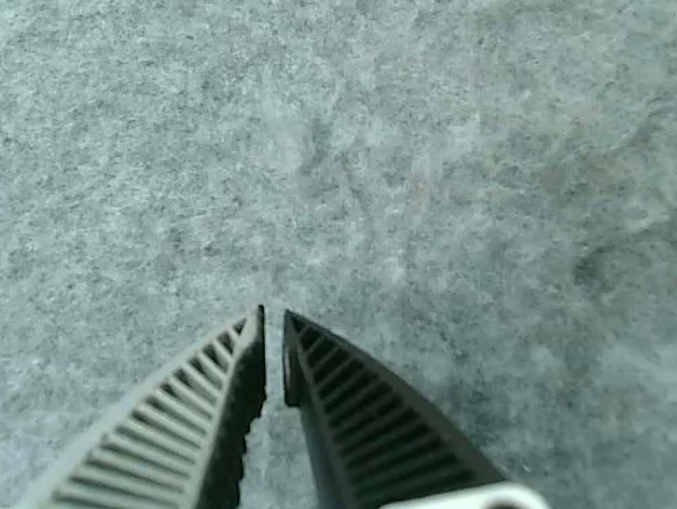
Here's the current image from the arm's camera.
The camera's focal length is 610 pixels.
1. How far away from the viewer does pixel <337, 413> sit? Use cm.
10.1 centimetres
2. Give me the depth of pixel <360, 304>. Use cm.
16.6 centimetres
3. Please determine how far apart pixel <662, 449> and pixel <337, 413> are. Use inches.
3.6 inches
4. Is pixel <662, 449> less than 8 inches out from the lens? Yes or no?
yes
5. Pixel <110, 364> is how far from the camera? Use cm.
16.8 centimetres
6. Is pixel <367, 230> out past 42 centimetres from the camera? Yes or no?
no
